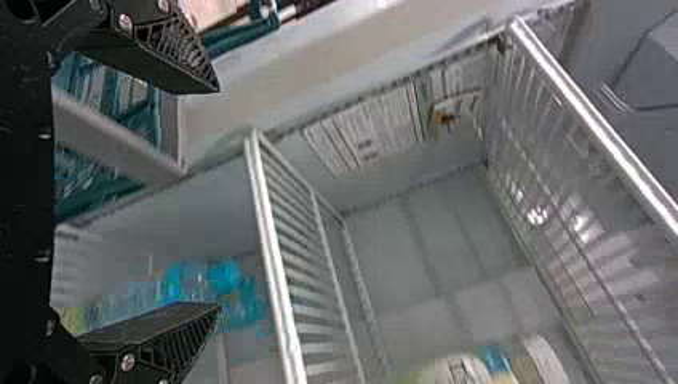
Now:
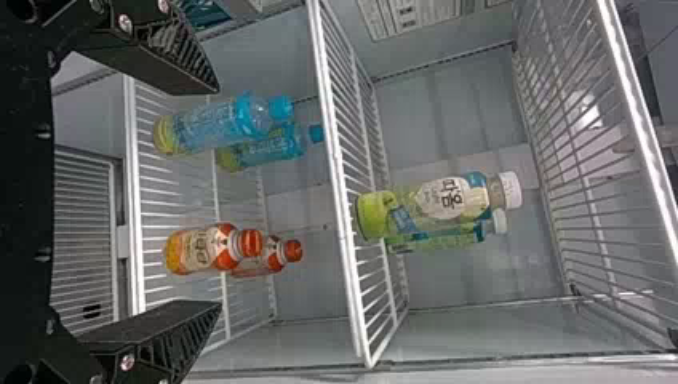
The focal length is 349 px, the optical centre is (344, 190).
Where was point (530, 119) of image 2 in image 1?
[524, 236]
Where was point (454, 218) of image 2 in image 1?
out of view
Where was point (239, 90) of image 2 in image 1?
[189, 245]
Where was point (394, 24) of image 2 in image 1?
[354, 158]
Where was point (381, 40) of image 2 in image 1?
[343, 175]
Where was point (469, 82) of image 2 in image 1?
[447, 203]
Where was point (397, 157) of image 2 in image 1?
[383, 299]
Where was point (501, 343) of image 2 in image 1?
out of view
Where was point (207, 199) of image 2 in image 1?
out of view
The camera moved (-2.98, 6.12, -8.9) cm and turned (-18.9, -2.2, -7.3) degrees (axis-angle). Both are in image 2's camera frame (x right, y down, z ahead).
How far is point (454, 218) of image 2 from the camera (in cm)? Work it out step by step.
In image 1: out of view, so can't triangulate
Depth by eye ≈ 37.6 cm
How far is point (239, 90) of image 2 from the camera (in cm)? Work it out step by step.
In image 1: (189, 245)
Lens distortion: small
Without the rotation = (189, 245) rotated by (18.9, 2.2, 7.3) degrees = (205, 110)
Disparity in x = 205 − 239 = -34 px
Pixels from centre = 205 − 344 = -139 px
Depth = (focal length × move right − pixels from centre × move ahead) ÷ disparity = (349 × (-2.98) − (-139) × (-8.9)) ÷ (-34) = (-1040.02 − 1237.1) ÷ (-34) = -2277.12 ÷ (-34) = 67.0 cm
